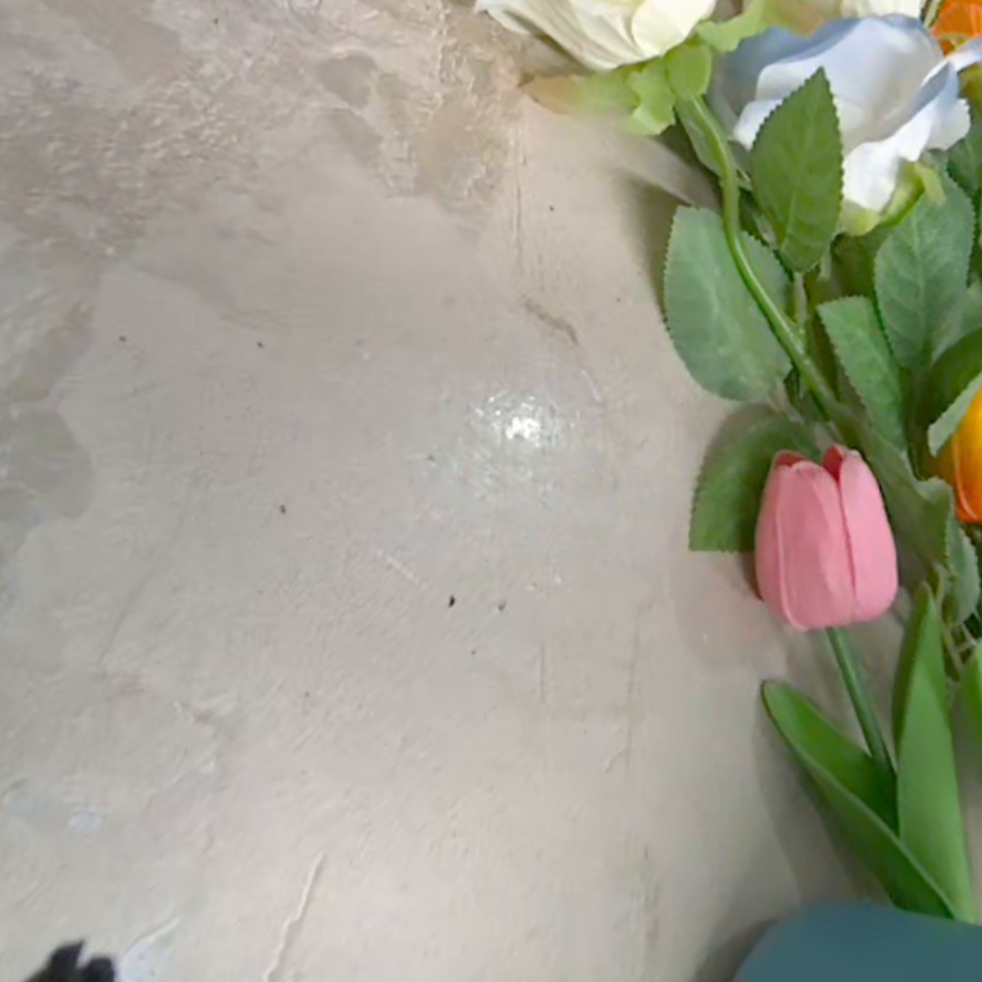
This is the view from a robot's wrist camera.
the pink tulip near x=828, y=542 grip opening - 3 cm
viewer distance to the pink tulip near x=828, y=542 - 26 cm
